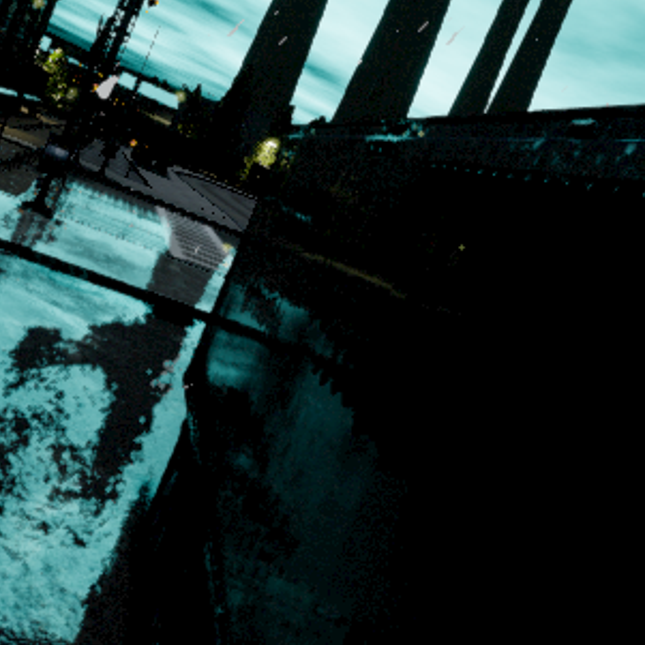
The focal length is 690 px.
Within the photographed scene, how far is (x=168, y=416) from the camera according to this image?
9.29 meters

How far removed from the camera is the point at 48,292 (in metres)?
11.8

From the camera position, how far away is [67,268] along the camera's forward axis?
43.0 ft

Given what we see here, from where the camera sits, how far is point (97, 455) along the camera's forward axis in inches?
294

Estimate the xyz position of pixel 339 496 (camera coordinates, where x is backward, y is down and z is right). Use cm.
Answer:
(-289, 70, 5)

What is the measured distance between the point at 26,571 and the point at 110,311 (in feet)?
26.3

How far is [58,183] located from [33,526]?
22.3 m

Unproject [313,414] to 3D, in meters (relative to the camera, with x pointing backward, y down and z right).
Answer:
(-3.46, 0.44, -0.06)

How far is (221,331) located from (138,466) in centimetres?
228

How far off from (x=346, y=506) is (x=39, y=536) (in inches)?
156

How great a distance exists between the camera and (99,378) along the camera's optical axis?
31.3 ft

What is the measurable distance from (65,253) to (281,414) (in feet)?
36.4

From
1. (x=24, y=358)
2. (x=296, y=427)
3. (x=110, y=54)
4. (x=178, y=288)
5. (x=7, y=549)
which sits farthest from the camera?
(x=110, y=54)

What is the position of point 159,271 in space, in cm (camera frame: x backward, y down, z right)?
(-1606, -128, -394)

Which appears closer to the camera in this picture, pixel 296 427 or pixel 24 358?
pixel 296 427

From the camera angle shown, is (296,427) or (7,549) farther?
(7,549)

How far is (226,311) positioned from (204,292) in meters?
9.67

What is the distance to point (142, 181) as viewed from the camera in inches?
1830

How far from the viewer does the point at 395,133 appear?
3906mm

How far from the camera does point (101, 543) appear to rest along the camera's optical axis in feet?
19.9

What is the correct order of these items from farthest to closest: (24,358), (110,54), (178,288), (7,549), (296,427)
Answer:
1. (110,54)
2. (178,288)
3. (24,358)
4. (7,549)
5. (296,427)

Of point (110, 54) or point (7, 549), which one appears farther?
point (110, 54)

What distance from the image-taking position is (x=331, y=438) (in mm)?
3167
